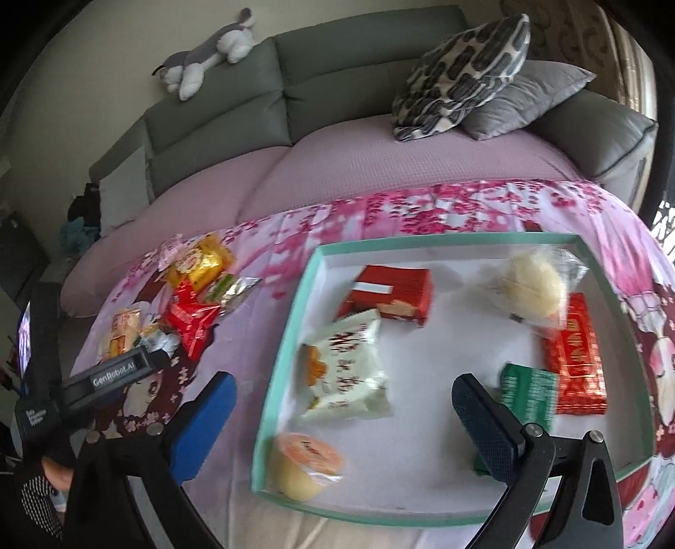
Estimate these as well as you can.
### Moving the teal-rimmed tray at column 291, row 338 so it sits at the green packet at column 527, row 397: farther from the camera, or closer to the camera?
closer

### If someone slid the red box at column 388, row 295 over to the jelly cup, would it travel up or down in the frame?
down

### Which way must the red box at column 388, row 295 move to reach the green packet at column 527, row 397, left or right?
right

